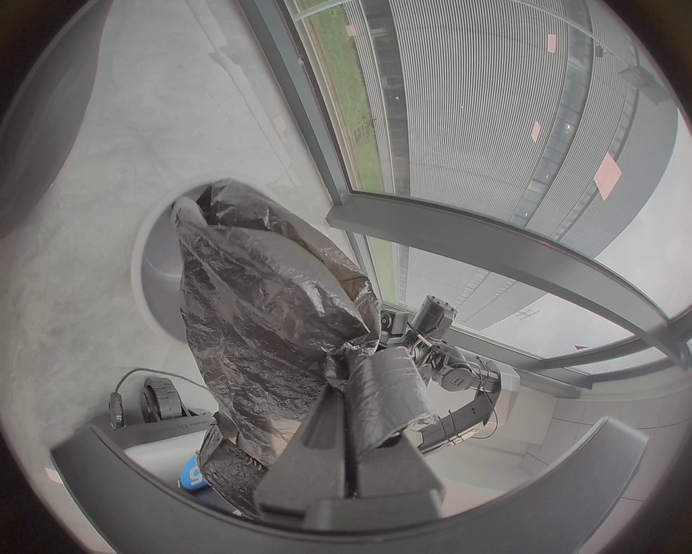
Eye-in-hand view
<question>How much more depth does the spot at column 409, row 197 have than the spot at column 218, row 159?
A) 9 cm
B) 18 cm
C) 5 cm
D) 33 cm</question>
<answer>D</answer>
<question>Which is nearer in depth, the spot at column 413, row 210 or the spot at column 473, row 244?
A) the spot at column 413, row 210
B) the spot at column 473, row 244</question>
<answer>B</answer>
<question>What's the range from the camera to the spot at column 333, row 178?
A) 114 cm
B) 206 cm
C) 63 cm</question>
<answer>C</answer>
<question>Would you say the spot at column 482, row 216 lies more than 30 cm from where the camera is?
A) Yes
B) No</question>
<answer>A</answer>
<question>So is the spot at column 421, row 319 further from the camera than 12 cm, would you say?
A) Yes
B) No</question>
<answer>A</answer>
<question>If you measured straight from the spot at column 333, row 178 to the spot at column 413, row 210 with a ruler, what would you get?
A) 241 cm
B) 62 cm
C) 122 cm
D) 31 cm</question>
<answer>D</answer>
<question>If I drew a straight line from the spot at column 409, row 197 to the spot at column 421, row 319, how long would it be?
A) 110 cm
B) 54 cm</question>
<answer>B</answer>
